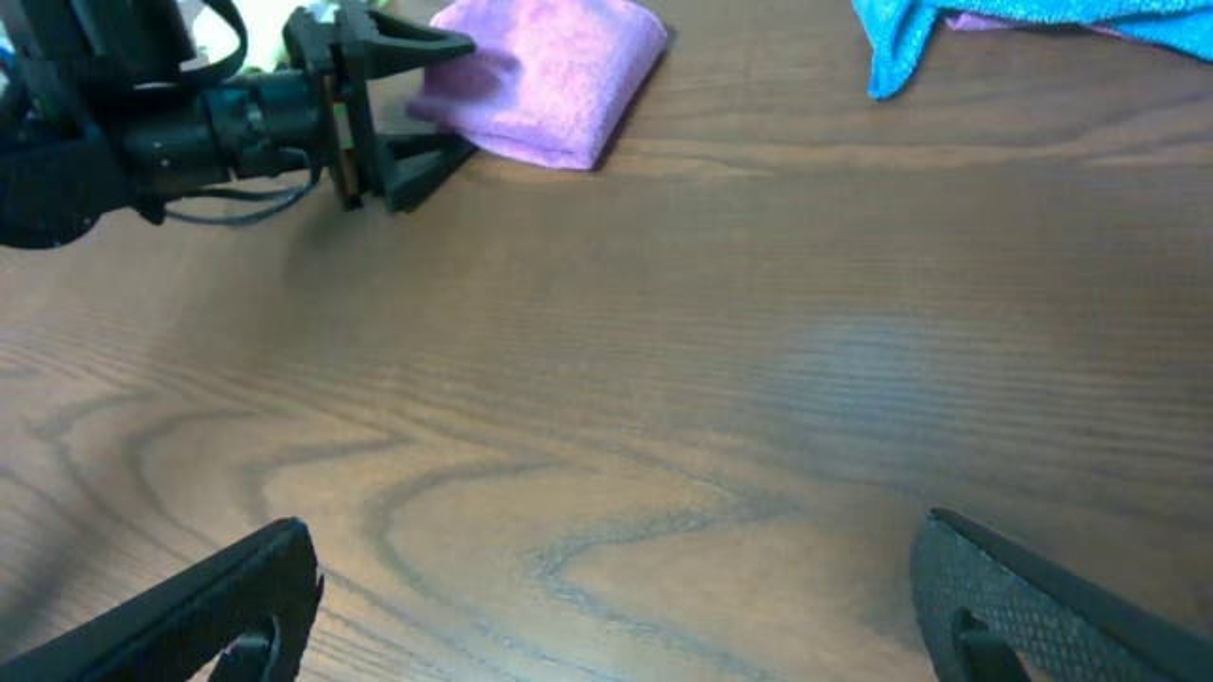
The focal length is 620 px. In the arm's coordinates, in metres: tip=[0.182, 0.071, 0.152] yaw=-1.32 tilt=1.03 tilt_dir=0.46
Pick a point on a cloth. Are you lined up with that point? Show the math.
Cloth: pixel (533, 95)
Where the gripper would land if lowered vertically: (743, 661)
Gap right in the picture ≈ -0.090 m
Gap up in the picture ≈ 0.314 m
Picture right, in the arm's axes = (cos(yaw), sin(yaw)) = (cos(-1.32), sin(-1.32)) = (0.248, -0.969)
Picture up, in the arm's axes = (-sin(yaw), cos(yaw)) = (0.969, 0.248)
Move = gap right × picture right + gap up × picture up = -0.090 × (0.248, -0.969) + 0.314 × (0.969, 0.248) = (0.282, 0.165) m
Target = tip + move = (0.182, 0.071) + (0.282, 0.165) = (0.464, 0.236) m
Distance to move = √(0.282² + 0.165²) = 0.327 m
Lined up (within 0.02 m)? 0.327 ≥ 0.02, so no
